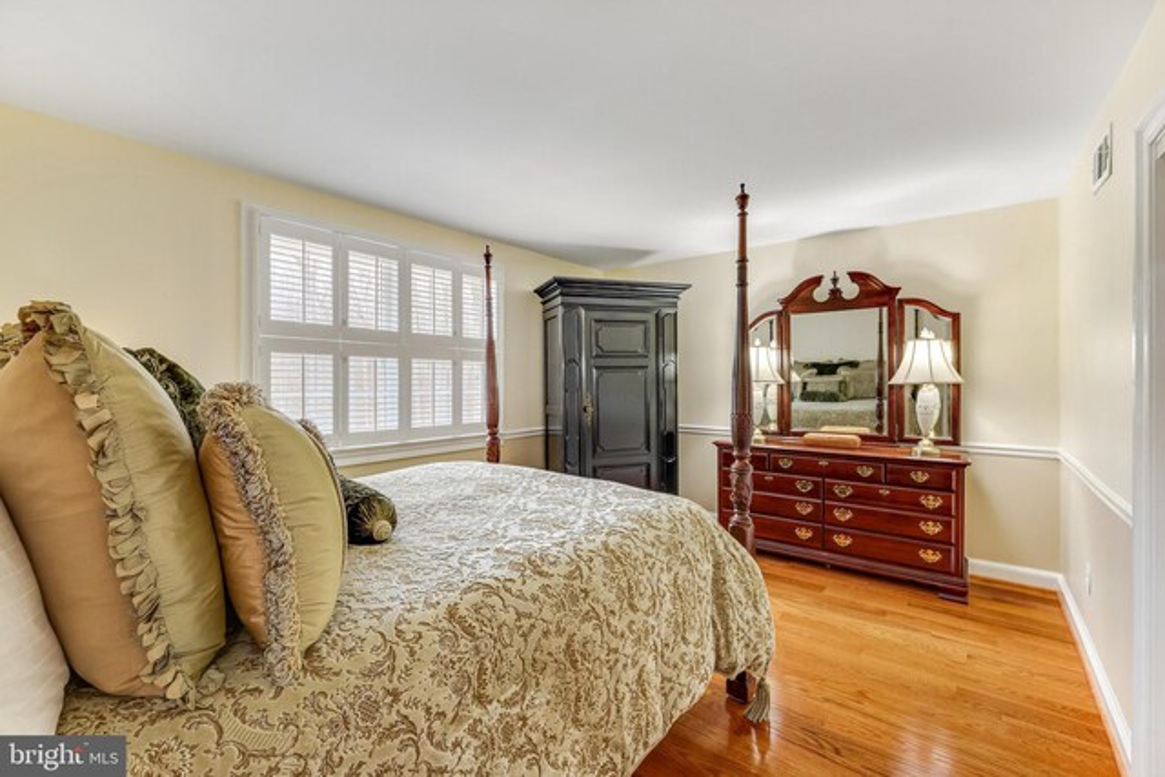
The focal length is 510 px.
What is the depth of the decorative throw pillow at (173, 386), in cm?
124.3
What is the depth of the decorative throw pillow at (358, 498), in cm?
145.0
